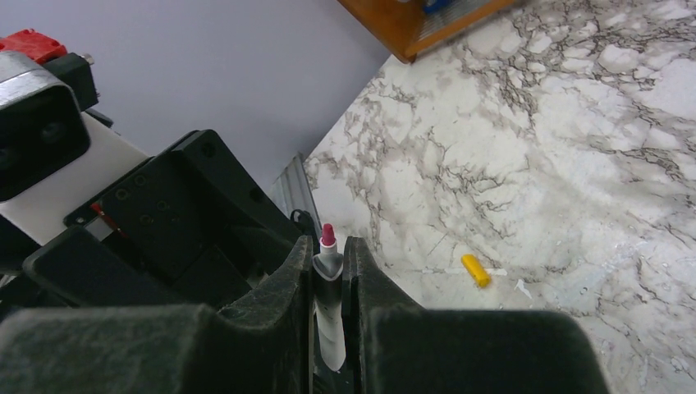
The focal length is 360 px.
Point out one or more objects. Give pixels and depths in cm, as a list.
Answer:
- yellow cap [475,271]: 30.6 cm

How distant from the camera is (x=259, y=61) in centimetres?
63.1

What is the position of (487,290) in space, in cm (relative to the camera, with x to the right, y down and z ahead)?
(11.5, 7.7, 29.9)

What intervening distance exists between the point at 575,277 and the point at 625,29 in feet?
0.749

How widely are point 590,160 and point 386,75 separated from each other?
40.2 cm

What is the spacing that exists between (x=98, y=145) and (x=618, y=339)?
30.7 cm

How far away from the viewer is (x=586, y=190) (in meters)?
0.274

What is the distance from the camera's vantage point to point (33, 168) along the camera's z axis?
0.136 metres

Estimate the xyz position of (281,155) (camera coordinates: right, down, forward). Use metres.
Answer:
(-0.144, -0.092, 0.747)

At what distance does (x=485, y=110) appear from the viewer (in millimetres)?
397

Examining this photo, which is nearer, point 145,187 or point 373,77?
point 145,187

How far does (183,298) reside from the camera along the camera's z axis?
160 millimetres

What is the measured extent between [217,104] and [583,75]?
1.875 ft

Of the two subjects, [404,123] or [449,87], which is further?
[404,123]

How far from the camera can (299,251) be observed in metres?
0.120

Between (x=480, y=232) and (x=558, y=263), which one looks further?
(x=480, y=232)

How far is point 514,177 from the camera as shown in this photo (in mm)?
330

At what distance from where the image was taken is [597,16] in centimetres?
33.9
